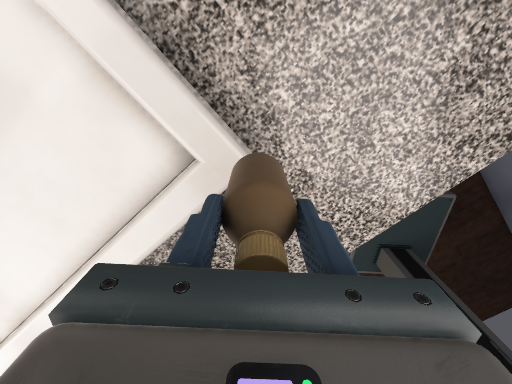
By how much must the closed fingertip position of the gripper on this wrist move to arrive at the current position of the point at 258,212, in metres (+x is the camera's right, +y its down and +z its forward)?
(-0.001, 0.000, -0.033)

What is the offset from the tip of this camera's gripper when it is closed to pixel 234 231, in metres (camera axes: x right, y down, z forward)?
(-0.015, 0.011, -0.029)

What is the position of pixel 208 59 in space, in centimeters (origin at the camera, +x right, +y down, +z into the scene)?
(-6.7, -18.6, 32.4)

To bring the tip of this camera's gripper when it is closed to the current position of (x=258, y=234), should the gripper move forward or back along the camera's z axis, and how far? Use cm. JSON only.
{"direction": "back", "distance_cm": 4.8}

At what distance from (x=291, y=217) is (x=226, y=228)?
4.1cm

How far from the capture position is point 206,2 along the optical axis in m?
0.30

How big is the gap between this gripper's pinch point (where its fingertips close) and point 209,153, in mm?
174

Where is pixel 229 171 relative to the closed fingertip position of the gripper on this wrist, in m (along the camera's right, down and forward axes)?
(-0.039, -0.040, 0.158)

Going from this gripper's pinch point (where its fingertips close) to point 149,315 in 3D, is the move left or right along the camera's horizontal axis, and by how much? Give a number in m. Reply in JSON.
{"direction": "left", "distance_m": 0.029}

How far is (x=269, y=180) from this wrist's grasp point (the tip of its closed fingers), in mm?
25

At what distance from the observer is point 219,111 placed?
35.2 centimetres

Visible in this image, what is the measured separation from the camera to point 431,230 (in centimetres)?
119.6

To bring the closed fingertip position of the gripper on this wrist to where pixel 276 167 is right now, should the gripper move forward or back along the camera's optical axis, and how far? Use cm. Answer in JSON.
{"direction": "forward", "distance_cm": 2.2}

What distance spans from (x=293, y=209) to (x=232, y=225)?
0.130ft

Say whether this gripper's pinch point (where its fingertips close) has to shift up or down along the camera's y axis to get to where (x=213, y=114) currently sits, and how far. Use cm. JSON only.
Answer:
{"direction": "up", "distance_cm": 11.6}

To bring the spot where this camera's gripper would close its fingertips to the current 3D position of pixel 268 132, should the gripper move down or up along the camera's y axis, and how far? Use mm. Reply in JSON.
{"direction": "up", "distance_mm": 106}

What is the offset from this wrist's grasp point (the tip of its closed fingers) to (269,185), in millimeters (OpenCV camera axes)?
(6, -16, -20)

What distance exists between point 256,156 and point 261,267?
0.378ft

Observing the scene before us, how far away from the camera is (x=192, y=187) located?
1.086 ft

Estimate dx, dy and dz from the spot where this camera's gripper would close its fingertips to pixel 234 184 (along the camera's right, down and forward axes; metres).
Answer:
(-0.017, -0.017, -0.006)
